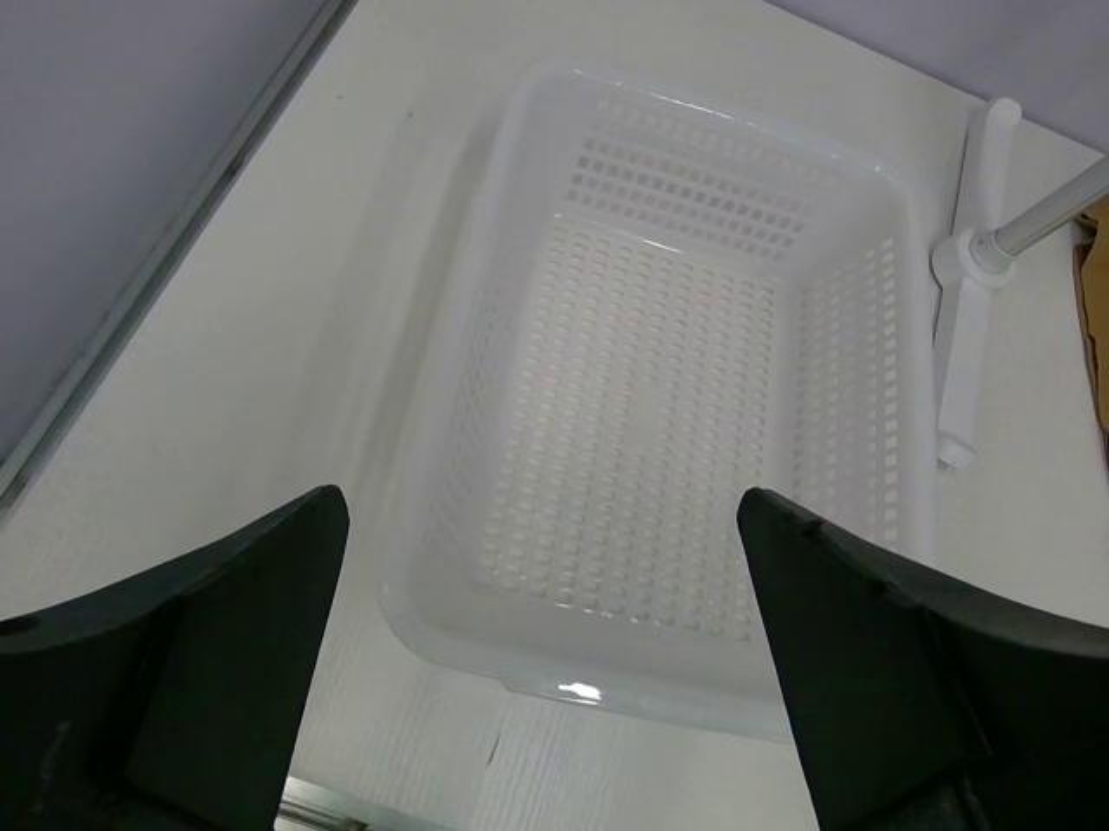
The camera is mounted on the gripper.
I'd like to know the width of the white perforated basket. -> Approx. 0.268 metres.
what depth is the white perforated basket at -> Approx. 0.470 metres.
